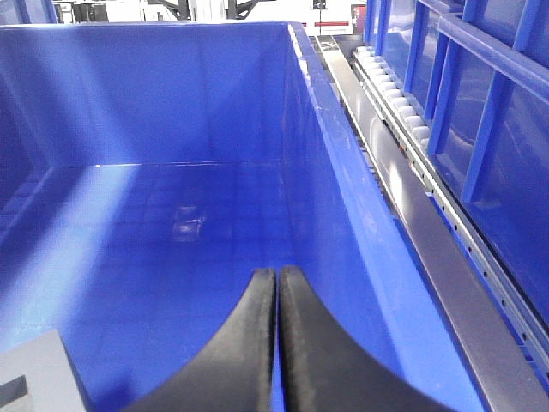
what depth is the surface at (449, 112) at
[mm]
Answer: The surface at (449, 112) is at a depth of 491 mm.
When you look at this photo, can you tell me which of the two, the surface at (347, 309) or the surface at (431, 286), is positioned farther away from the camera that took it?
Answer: Between the surface at (347, 309) and the surface at (431, 286), the more distant from the lens is the surface at (431, 286).
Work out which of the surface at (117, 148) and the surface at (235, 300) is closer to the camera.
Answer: Comparing the surface at (117, 148) with the surface at (235, 300), the nearer to the camera is the surface at (235, 300).
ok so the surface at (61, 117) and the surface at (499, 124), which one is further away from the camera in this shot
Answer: Between the surface at (61, 117) and the surface at (499, 124), the more distant from the lens is the surface at (61, 117).
